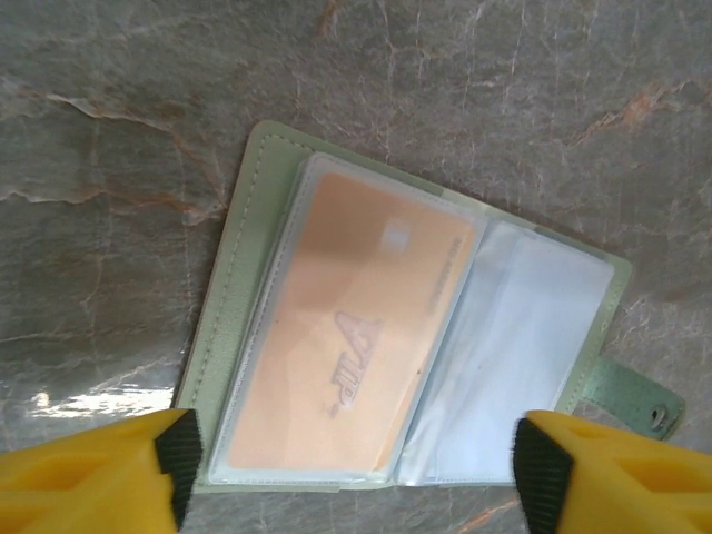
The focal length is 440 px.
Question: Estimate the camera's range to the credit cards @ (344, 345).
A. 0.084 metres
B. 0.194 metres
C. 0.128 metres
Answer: C.

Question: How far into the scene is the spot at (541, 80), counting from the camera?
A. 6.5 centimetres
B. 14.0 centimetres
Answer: B.

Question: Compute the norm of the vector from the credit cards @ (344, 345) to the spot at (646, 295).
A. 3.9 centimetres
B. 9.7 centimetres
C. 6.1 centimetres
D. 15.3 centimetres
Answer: D.

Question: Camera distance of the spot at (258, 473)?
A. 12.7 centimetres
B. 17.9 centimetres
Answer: A.

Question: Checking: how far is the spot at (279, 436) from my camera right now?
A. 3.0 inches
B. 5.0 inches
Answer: B.

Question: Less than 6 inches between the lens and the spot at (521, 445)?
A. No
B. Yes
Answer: B.

